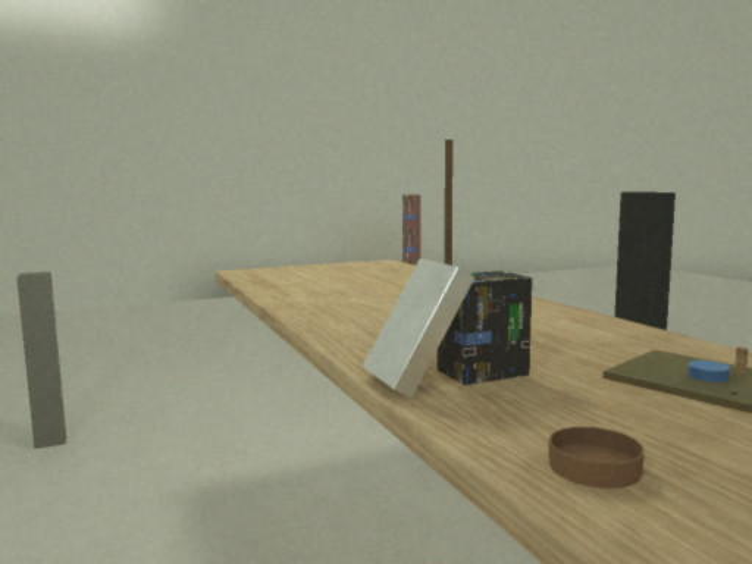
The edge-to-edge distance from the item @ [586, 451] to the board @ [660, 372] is 18.7 cm.
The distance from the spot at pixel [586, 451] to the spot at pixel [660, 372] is 25.9 cm.
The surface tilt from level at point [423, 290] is 58 deg.
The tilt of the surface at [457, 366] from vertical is 0 deg.
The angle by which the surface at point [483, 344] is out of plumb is 0 deg.
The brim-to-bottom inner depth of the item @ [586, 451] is 1.5 cm.
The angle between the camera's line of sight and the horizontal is 9 deg.
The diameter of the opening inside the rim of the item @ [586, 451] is 7.0 cm.
